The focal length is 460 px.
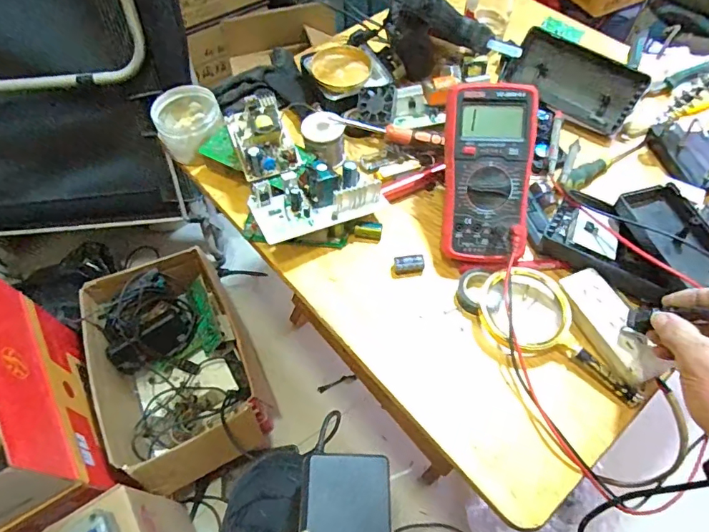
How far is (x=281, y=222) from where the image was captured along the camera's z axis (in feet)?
1.682

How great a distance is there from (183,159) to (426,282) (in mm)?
357

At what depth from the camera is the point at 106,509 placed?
617 millimetres

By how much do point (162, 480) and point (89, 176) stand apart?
0.607 meters

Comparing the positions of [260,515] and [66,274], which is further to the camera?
[66,274]

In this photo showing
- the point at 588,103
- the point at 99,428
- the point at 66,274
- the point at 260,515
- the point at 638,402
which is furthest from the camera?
the point at 66,274

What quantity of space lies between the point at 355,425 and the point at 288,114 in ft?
2.116

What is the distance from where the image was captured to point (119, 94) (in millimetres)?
807

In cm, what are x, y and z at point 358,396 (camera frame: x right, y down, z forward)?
(0.8, 28.0, 98.8)

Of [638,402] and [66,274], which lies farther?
[66,274]

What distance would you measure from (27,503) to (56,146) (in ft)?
2.102

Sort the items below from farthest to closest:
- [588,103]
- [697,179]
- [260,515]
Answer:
1. [588,103]
2. [697,179]
3. [260,515]

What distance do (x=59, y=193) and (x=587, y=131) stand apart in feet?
3.271

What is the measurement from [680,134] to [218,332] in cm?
84.2

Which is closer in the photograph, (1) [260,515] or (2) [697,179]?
(1) [260,515]

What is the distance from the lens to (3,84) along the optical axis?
30.42 inches

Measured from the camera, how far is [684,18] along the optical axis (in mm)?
1085

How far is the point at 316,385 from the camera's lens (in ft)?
3.312

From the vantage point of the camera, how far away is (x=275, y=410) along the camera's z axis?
38.53 inches

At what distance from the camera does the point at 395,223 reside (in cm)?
54.3

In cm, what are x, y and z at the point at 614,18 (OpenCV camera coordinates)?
(78.6, -74.8, 140.8)

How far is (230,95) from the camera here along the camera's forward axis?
65.1 centimetres

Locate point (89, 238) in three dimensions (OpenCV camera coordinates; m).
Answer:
(-0.636, -0.066, 1.107)
